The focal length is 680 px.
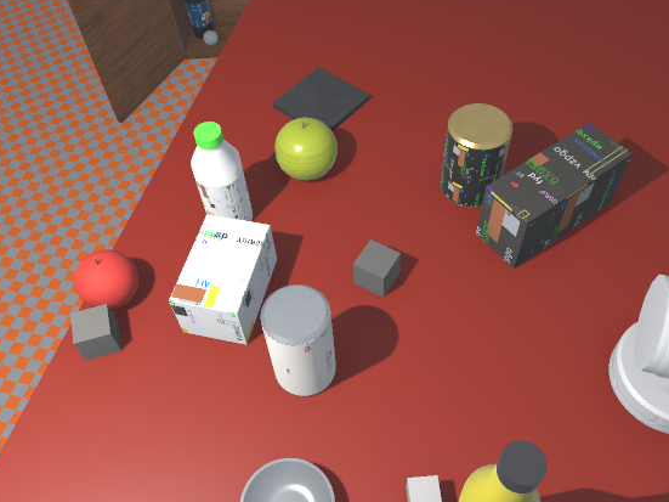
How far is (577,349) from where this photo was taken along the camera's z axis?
73.4 centimetres

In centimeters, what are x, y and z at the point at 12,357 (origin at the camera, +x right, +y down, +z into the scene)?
(-68.2, 22.7, 144.5)

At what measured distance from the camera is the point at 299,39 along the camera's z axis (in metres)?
1.063

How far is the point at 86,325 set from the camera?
2.409 feet

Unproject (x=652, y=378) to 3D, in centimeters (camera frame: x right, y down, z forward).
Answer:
(31.5, 12.7, 66.9)

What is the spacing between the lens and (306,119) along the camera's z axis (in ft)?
2.813

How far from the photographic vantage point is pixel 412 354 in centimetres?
74.0

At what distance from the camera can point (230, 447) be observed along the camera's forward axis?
687 mm

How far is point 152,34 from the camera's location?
5.994 ft

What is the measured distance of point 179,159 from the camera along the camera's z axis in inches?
36.45

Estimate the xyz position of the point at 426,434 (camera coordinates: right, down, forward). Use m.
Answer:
(0.094, 0.186, 0.686)

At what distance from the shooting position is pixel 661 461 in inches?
25.94

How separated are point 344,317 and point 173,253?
0.230 meters
